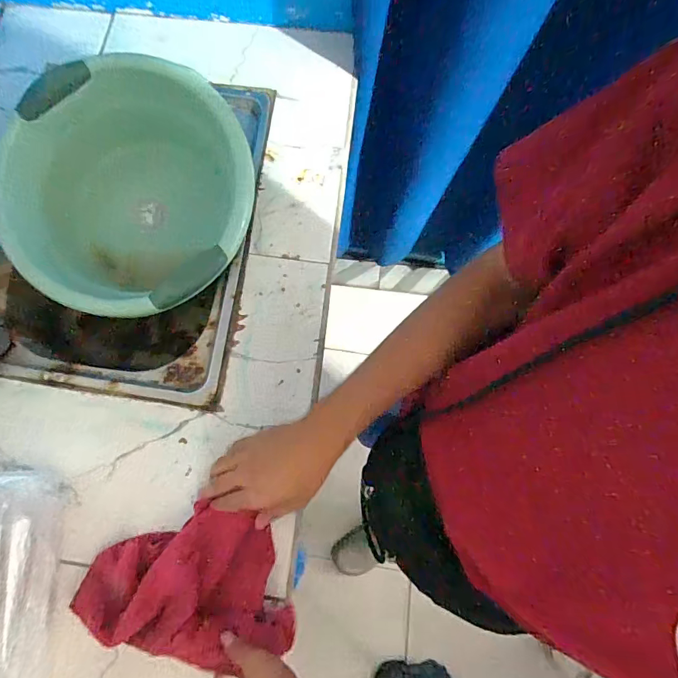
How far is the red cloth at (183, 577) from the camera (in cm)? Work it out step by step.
Opposite edges: (70, 607), (293, 607)
Real span ≈ 23.5 cm
Apparent span = 293 - 70 = 223 px
Focal length ≈ 440 px
Distance from the camera = focal length * real span / apparent span = 440 * 23.5 / 223 = 46.4 cm
